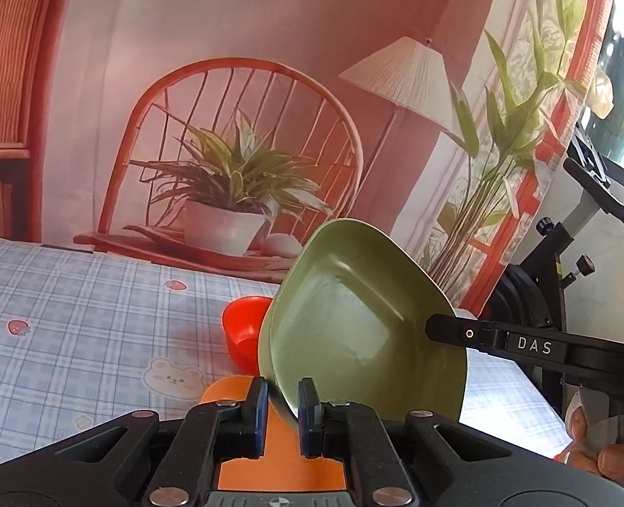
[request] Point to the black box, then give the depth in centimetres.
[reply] no black box in this image
[request] Depth estimate for the red bowl, please.
[reply] roughly 40.8 centimeters
[request] Tell me the distance between the camera and the checked tablecloth at 33,318.
[reply] roughly 31.9 centimeters
